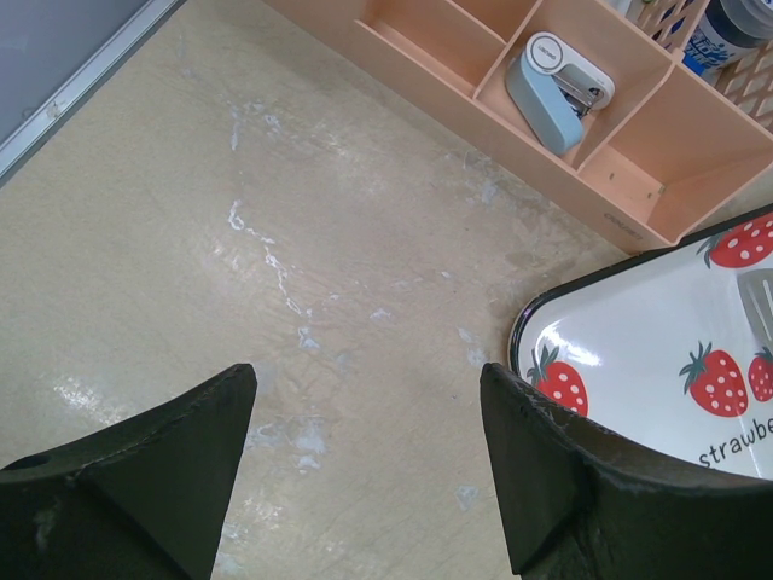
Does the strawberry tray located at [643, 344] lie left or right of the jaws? Right
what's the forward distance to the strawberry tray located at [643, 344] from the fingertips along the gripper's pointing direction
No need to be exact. About 12 cm
